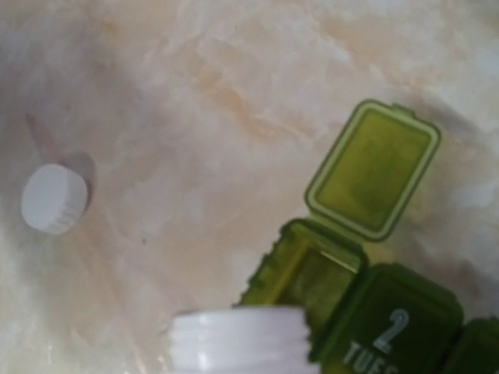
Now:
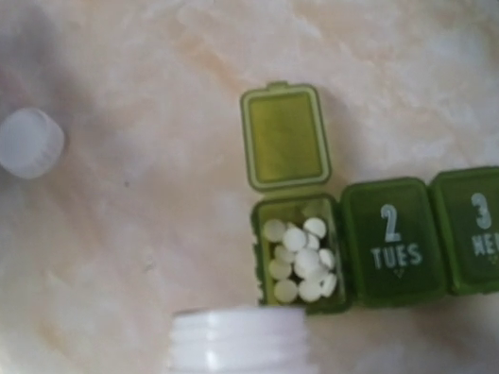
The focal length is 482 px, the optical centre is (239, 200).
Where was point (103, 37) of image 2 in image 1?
[126, 78]
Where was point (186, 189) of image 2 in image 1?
[201, 247]
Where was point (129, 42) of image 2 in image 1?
[150, 83]
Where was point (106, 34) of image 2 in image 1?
[129, 74]
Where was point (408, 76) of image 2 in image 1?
[451, 101]
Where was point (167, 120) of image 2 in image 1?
[185, 169]
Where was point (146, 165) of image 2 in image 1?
[163, 220]
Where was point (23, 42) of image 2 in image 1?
[54, 87]
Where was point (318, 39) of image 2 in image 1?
[346, 63]
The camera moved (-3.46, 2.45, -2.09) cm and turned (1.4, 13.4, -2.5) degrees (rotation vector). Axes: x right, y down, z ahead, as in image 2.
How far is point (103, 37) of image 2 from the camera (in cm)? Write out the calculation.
Match in image 1: (126, 78)
Lens distortion: too large to triangulate
Depth by eye ~ 22.7 cm
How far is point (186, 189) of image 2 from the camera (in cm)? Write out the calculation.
Match in image 1: (201, 247)
Lens distortion: small
With the camera's turn undone = (201, 247) rotated by (-1.4, -13.4, 2.5) degrees = (81, 257)
Disparity in x = 81 - 186 = -105 px
Pixels from centre = 81 - 239 = -158 px
Depth = (focal length * move right - pixels from centre * move ahead) / disparity = (482 * (-3.46) - (-158) * (-2.09)) / (-105) = (-1667.72 - 330.22) / (-105) = -1997.94 / (-105) = 19.0 cm
